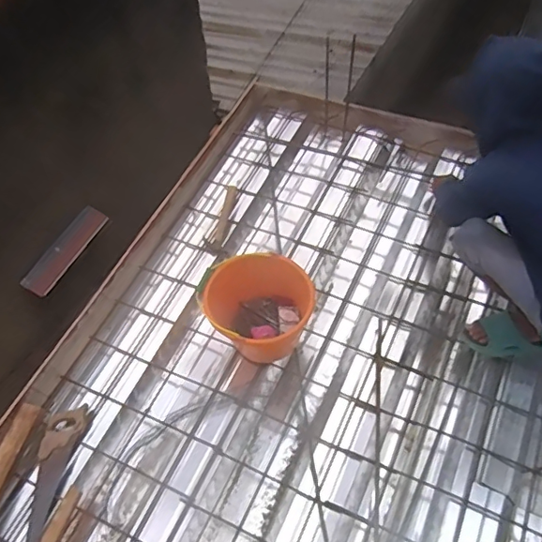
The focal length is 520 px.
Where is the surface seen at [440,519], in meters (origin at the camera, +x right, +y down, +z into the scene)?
(0.420, 0.617, 1.274)

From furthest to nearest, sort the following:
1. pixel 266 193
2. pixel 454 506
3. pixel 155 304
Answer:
pixel 266 193, pixel 155 304, pixel 454 506

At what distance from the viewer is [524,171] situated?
1.278m

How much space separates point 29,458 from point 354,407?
0.901m

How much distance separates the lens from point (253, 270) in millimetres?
1510

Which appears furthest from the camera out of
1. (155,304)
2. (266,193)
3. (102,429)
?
(266,193)

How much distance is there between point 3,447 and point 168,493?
1.494 feet

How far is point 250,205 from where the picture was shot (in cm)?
187.7

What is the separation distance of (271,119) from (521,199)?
112.3cm

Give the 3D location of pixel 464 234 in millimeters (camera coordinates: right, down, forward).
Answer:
(485, -89, 1336)

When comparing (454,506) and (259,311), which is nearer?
(454,506)

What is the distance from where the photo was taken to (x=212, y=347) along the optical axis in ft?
5.315

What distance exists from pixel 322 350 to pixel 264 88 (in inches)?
43.86

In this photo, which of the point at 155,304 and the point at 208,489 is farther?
the point at 155,304

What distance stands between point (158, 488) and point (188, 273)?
687 mm

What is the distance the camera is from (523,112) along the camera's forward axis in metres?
1.193

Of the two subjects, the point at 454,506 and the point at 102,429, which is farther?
the point at 102,429

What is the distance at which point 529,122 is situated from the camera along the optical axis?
1.210 m

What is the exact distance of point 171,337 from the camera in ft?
5.288

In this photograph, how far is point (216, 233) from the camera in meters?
1.816

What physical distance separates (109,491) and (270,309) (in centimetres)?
66.3

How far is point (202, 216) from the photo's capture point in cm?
191.3

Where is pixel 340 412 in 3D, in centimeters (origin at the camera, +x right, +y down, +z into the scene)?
(19.3, 39.1, 143.5)
